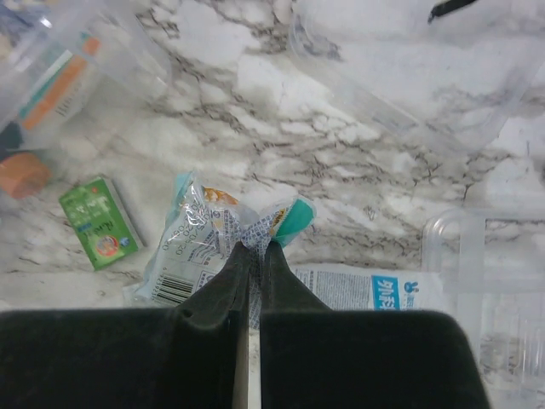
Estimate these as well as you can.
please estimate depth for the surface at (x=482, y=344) 26.5 centimeters.
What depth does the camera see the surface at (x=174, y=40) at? 24.4 centimeters.
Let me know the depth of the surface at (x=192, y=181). 14.0 centimeters.
